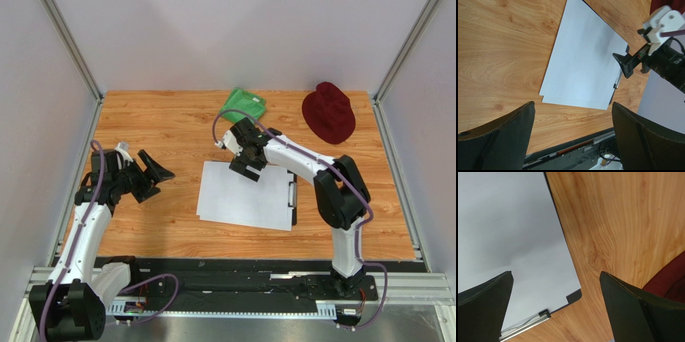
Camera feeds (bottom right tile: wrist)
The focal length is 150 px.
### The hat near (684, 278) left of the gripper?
Nope

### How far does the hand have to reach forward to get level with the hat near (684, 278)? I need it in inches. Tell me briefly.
3.4 in from the fingertips.

